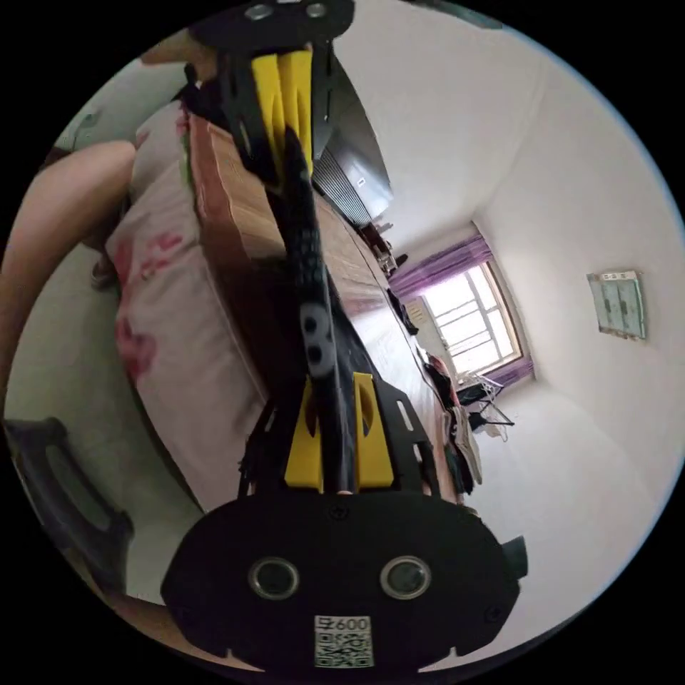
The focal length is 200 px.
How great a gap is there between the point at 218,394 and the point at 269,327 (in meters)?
0.101

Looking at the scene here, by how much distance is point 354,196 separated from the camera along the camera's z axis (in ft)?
5.087

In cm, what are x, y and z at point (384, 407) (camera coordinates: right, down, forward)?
(2.1, 2.6, 8.7)

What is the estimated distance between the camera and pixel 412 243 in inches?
140.38

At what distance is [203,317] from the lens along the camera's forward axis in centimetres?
17.9

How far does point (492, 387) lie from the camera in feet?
8.996

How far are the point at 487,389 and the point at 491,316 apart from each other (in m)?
2.051

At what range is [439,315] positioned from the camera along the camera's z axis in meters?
4.165

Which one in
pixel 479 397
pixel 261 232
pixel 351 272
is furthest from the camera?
pixel 479 397

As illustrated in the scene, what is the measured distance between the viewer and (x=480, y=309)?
3.877 metres

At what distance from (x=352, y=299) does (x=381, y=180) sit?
172.2 centimetres

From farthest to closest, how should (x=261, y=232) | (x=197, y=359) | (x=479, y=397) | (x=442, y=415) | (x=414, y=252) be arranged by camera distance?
(x=414, y=252), (x=479, y=397), (x=442, y=415), (x=261, y=232), (x=197, y=359)

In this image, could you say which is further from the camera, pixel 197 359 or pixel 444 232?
pixel 444 232

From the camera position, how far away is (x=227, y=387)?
174 millimetres

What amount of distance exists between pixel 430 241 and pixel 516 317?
103.20 inches

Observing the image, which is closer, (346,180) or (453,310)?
(346,180)

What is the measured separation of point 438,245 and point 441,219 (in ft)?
2.901

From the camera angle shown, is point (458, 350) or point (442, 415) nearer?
point (442, 415)

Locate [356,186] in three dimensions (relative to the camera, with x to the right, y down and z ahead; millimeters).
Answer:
(152, -1419, 1423)

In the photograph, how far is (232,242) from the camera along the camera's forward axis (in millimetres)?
233

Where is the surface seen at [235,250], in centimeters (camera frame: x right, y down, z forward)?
(-14.1, -13.5, 23.4)

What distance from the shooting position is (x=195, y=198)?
0.193 m

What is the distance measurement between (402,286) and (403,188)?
245.2 centimetres
